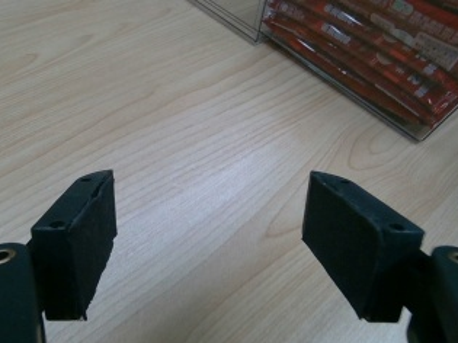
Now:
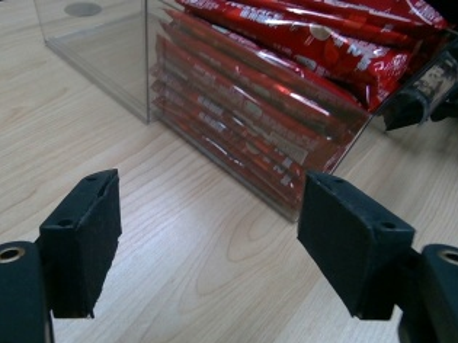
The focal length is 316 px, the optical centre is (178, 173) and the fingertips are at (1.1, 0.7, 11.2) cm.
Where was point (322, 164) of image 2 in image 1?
out of view
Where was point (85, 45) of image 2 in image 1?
out of view
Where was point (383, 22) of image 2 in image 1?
out of view
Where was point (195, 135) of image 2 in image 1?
[309, 54]
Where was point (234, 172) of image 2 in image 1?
[351, 91]
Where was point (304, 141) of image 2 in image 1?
out of view
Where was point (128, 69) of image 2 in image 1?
out of view
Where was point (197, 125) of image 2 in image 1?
[314, 41]
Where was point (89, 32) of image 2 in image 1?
out of view
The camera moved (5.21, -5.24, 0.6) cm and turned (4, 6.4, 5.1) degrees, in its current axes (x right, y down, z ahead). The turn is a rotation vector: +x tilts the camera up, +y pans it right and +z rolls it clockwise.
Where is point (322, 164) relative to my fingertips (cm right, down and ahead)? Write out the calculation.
In image 1: out of view, so can't triangulate
Depth ~ 18.1 cm
Right of the camera = (x - centre x) * depth / focal length = (322 - 178) * 18.1 / 316 = 8.2 cm
Down from the camera = (y - centre y) * depth / focal length = (164 - 173) * 18.1 / 316 = -0.5 cm
Offset = (right, down, depth) - fingertips = (8.2, -0.5, 18.1) - (1.1, 0.7, 11.2) = (7.1, -1.2, 6.9) cm
Would closing now pinch that exact spot? no
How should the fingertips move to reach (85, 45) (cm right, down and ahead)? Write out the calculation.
In image 1: out of view, so can't triangulate
Depth ~ 28.6 cm
Right of the camera ~ -8.6 cm
Down from the camera ~ -11.7 cm
Offset = (right, down, depth) - fingertips = (-8.6, -11.7, 28.6) - (1.1, 0.7, 11.2) = (-9.7, -12.4, 17.4) cm
Would closing now pinch that exact spot? no
